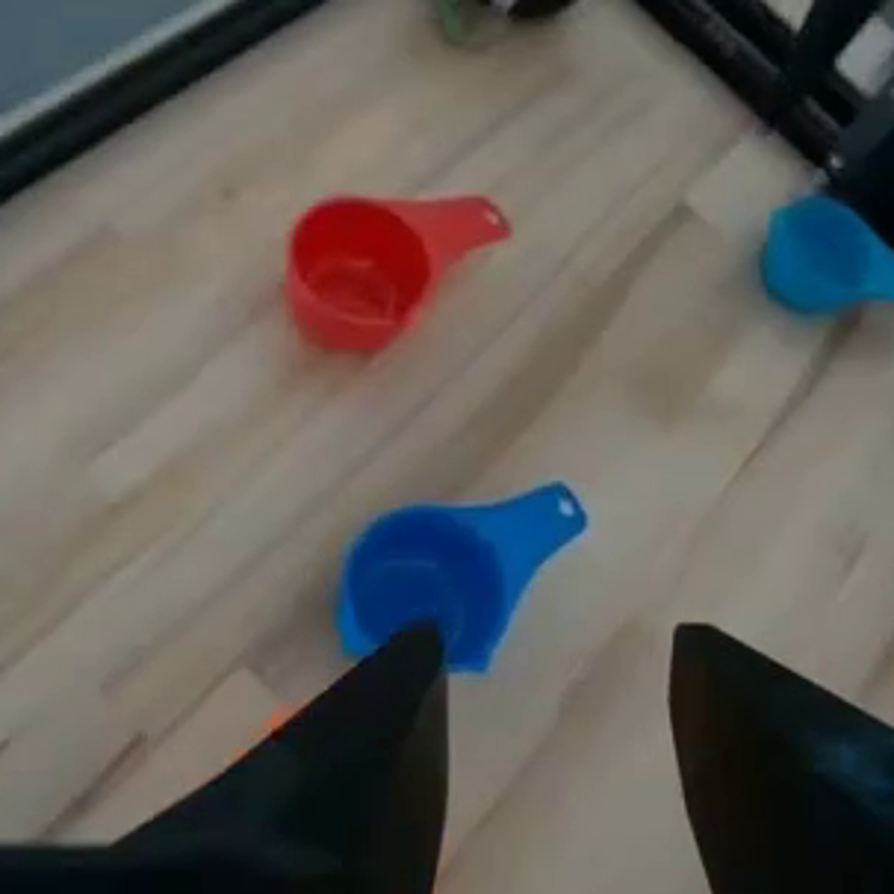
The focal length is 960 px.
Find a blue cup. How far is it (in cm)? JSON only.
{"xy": [447, 559], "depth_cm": 47.3}
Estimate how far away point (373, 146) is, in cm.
57.7
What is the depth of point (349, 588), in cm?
44.2
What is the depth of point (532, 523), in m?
0.476
